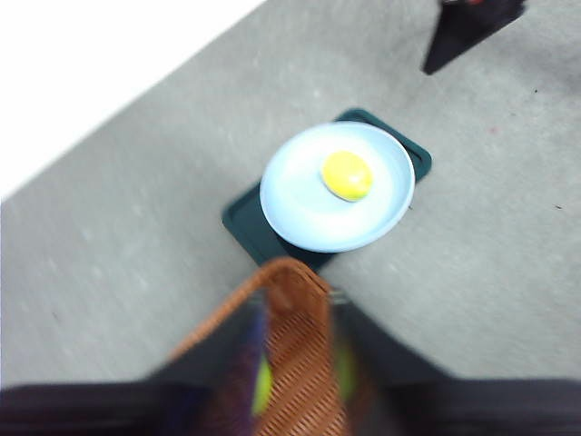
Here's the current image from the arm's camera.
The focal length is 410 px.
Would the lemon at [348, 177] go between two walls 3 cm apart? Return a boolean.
False
